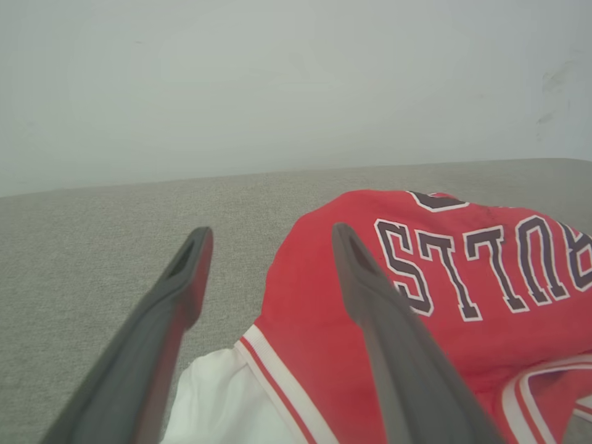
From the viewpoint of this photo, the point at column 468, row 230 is 228 millimetres away.
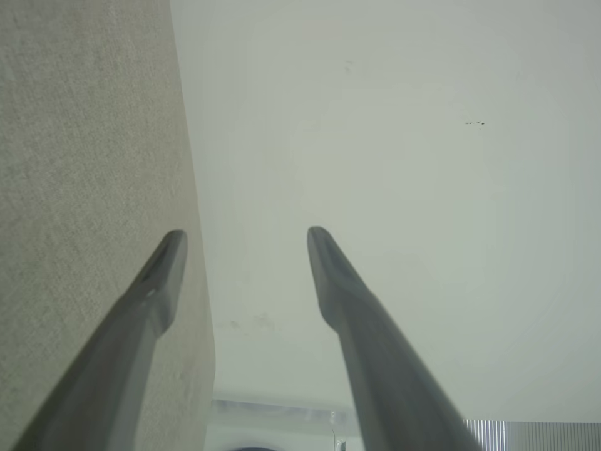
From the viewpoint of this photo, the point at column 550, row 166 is 710 millimetres away.
